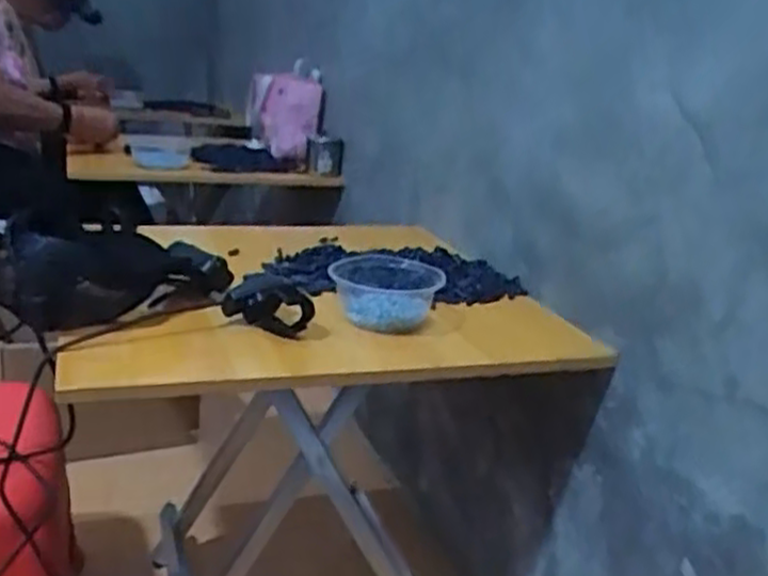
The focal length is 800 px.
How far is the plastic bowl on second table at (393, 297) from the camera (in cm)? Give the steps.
Edges: (328, 266), (441, 289)
Real span: about 13.8 cm
Apparent span = sqrt((441 - 328)^2 + (289 - 266)^2) = 115 px
Distance from the camera = focal length * real span / apparent span = 800 * 13.8 / 115 = 96.0 cm
